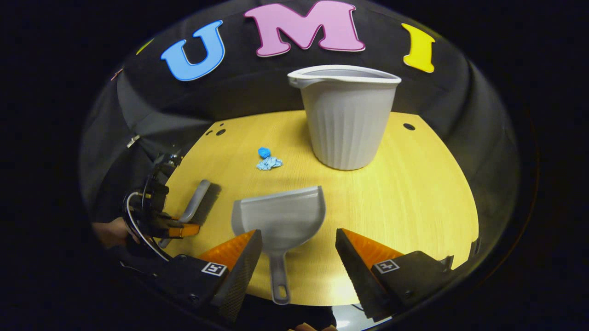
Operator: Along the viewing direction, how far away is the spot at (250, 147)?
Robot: 48.5 cm.
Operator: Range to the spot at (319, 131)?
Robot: 28.4 cm.
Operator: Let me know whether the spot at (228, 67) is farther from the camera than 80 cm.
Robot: Nope.
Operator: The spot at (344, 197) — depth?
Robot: 29.8 cm.
